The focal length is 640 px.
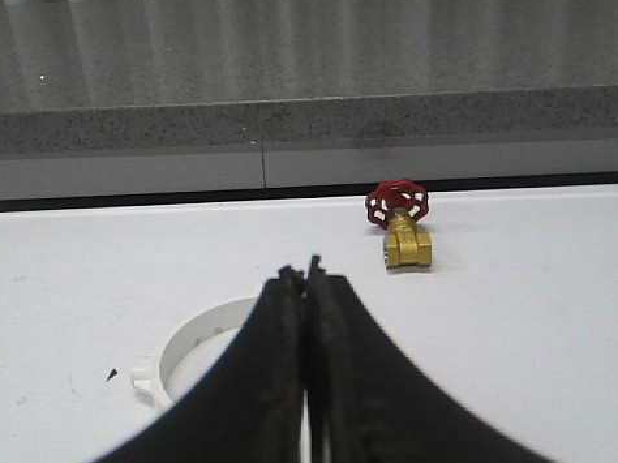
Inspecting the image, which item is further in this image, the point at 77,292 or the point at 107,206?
the point at 107,206

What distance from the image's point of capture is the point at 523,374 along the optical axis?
38.6 cm

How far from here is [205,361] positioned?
0.410m

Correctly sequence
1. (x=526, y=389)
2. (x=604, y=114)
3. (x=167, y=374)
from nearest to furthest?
(x=526, y=389) < (x=167, y=374) < (x=604, y=114)

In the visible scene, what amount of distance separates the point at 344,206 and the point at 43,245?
0.866 ft

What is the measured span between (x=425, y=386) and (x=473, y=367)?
12.87 inches

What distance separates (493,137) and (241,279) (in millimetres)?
264

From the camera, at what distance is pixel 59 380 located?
40.4 cm

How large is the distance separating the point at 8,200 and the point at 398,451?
0.620 meters

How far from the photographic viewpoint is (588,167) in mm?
596

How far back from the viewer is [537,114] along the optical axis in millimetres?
565

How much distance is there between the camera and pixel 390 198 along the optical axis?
1.714ft

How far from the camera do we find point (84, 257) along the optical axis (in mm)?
531

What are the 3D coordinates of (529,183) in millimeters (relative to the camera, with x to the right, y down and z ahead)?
(208, -46, 605)

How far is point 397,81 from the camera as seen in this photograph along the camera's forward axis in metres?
0.598

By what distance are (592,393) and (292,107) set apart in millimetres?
326

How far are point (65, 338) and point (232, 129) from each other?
0.758 feet

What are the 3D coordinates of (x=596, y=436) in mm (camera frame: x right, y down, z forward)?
(148, 104, 345)

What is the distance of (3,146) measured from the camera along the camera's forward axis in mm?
580

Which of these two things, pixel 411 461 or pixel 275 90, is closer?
pixel 411 461

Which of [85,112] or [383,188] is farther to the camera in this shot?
[85,112]

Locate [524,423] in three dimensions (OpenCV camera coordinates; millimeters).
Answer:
(115, 101, 355)

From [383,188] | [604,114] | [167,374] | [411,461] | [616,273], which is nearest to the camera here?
[411,461]
